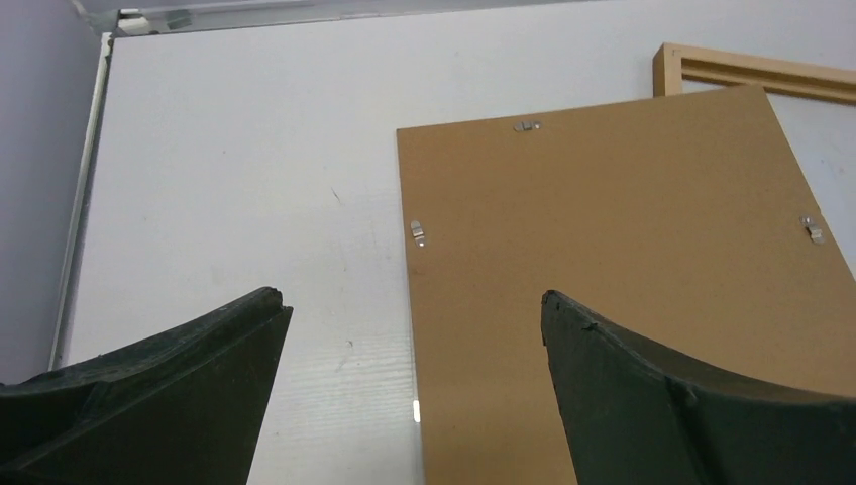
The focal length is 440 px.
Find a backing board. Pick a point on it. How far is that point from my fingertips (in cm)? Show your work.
Where the fingertips would meet: at (410, 297), depth: about 14.9 cm
Backing board: at (631, 206), depth: about 34.2 cm
Ahead = object depth - fingertip depth = 34.2 - 14.9 = 19.3 cm
Right of the fingertips: about 16.7 cm
Down from the fingertips: about -4.9 cm
Distance = sqrt(ahead^2 + right^2 + down^2) = sqrt(19.3^2 + 16.7^2 + (-4.9)^2) = 26.0 cm
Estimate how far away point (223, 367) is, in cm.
10.4
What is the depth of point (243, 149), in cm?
35.9
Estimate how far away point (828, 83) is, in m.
0.385
